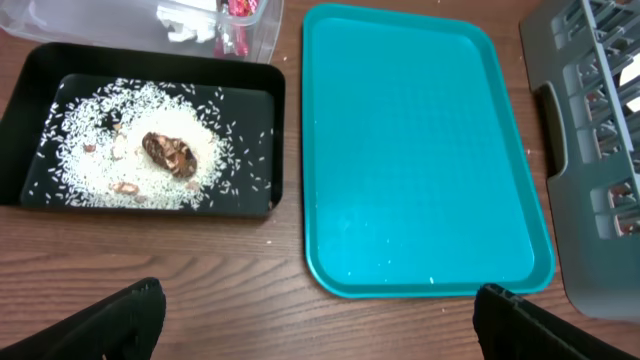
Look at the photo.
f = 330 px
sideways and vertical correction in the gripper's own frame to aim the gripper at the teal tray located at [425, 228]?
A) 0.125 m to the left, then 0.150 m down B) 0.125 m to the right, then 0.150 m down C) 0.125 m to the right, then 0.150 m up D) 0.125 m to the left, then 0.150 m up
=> B) 0.125 m to the right, then 0.150 m down
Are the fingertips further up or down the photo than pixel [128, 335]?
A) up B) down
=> A) up
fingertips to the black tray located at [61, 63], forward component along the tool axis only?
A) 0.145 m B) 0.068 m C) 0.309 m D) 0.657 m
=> C) 0.309 m
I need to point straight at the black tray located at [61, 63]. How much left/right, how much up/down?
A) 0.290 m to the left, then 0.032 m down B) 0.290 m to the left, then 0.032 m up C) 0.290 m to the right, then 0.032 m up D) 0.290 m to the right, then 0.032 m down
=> B) 0.290 m to the left, then 0.032 m up
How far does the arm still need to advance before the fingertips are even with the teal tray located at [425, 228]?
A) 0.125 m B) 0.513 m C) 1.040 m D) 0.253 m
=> D) 0.253 m
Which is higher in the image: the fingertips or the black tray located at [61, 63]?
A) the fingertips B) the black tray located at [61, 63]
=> B) the black tray located at [61, 63]
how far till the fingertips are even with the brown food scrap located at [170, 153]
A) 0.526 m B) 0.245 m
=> B) 0.245 m
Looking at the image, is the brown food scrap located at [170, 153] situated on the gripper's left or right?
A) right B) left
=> B) left
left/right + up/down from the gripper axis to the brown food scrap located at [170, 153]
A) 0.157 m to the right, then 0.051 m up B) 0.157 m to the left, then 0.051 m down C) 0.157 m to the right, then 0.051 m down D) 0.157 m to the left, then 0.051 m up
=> B) 0.157 m to the left, then 0.051 m down
